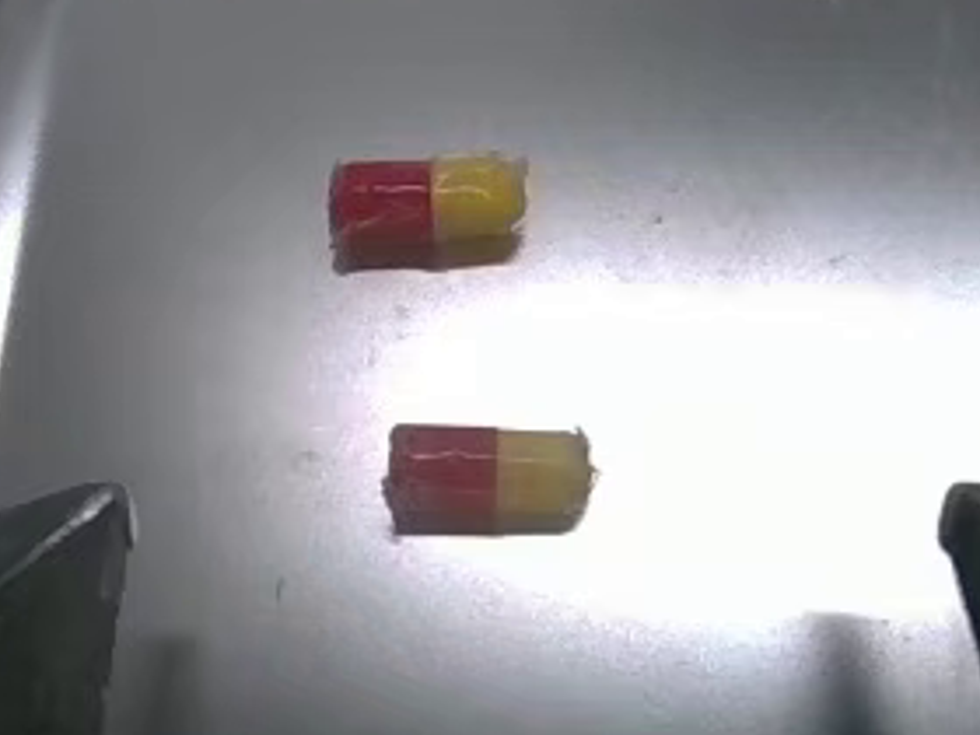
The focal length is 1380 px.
1. Roughly how long would you say the red-yellow capsule at pixel (463, 481) is, in centimeters? Number only.
1.8
